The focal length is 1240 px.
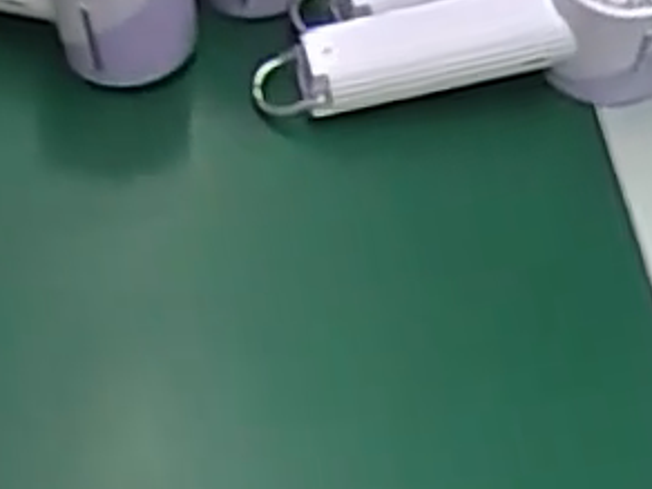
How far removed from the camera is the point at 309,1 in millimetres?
602

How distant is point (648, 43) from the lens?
1.821ft

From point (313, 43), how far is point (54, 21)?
0.12m

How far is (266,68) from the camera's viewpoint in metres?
0.56

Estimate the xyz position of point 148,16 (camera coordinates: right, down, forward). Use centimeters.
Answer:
(-7.7, -9.8, 53.7)

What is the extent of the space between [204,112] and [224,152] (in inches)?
0.80

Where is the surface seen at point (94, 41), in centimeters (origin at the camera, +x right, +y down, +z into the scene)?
(-10.2, -8.9, 54.6)

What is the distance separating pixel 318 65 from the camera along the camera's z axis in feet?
1.83

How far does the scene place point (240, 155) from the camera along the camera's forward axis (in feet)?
1.86

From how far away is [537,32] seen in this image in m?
0.57

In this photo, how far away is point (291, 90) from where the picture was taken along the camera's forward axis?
1.851 ft

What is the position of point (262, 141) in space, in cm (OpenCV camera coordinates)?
(-2.9, -4.7, 57.0)

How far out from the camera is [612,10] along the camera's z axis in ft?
1.82

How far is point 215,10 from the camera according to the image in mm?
600

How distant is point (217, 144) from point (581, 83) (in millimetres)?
167

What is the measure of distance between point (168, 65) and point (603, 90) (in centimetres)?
19.8
